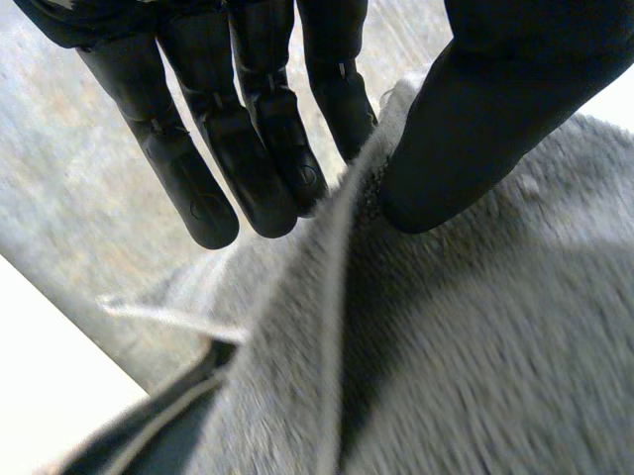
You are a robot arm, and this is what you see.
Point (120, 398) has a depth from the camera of 466 millimeters.
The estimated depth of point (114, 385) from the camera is 474 millimeters.
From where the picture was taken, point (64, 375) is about 440 millimeters away.
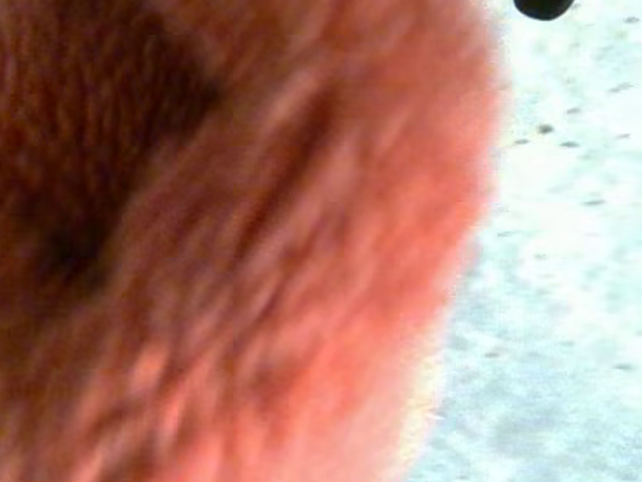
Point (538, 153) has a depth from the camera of 516 millimeters.
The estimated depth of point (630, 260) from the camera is 523 millimeters.
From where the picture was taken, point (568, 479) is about 514 millimeters away.
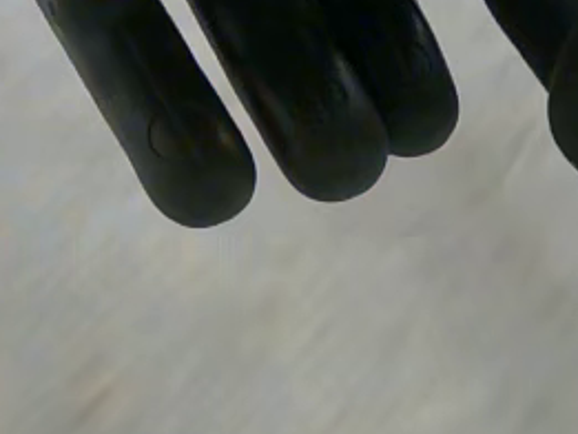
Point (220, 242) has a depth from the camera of 564 millimeters.
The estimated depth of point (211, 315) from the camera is 553 millimeters.
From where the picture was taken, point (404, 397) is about 548 millimeters away.
